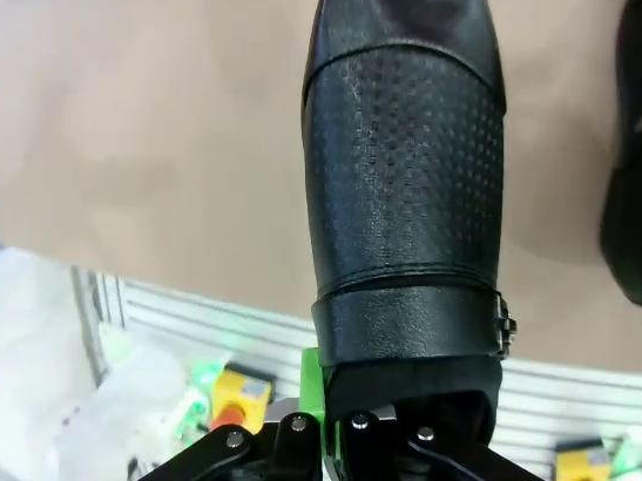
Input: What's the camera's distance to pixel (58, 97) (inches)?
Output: 14.3 inches
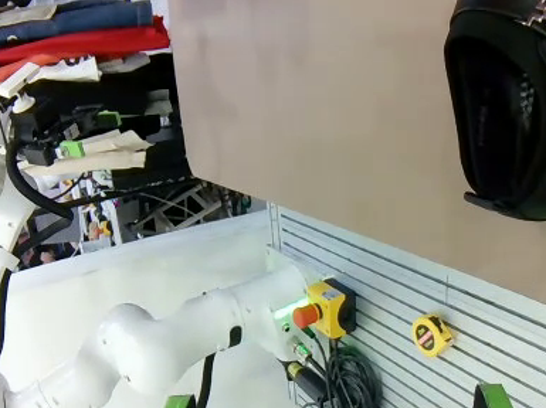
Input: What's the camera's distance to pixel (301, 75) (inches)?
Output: 24.3 inches
